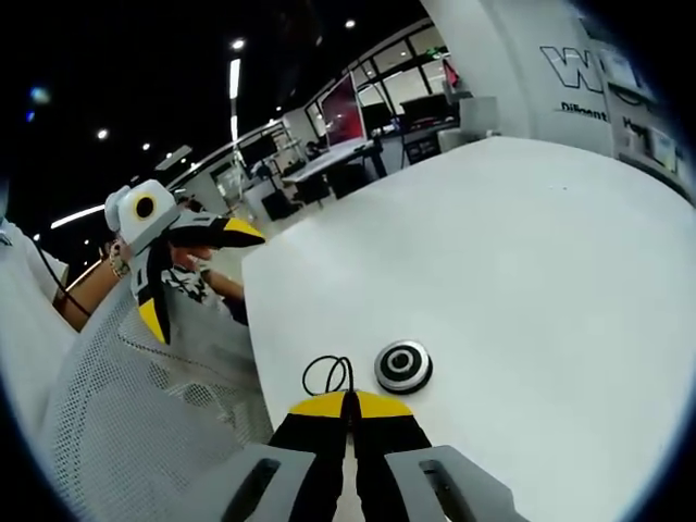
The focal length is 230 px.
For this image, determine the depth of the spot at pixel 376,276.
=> 11.1 in
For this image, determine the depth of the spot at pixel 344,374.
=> 7.5 in
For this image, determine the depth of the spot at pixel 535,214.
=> 10.2 in
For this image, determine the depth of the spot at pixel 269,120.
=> 164.7 in
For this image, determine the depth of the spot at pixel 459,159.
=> 23.1 in
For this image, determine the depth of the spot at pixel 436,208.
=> 14.6 in
